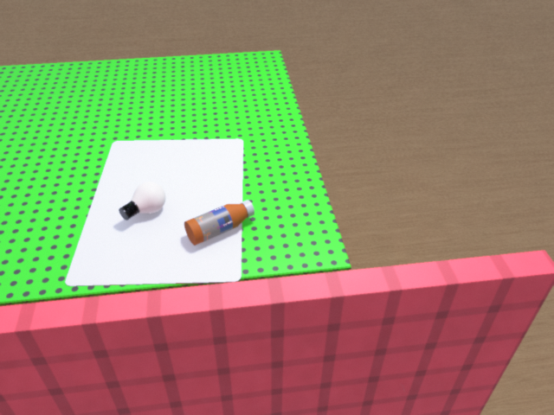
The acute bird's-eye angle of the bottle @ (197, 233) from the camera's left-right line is 33 degrees.
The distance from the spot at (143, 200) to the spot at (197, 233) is 126 mm.
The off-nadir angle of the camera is 48 degrees.
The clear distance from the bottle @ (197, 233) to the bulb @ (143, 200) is 69 mm.
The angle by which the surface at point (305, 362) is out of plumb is 0 degrees.
